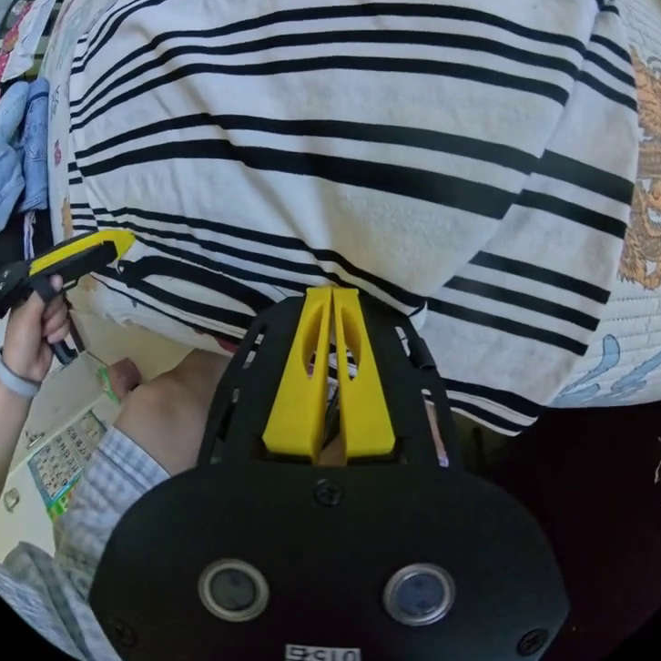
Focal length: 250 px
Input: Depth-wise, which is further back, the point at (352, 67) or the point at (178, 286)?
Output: the point at (178, 286)
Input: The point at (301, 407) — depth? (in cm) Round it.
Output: around 7 centimeters
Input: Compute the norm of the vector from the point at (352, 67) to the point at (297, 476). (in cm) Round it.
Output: around 14 centimeters
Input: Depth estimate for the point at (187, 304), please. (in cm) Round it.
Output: around 19 centimeters
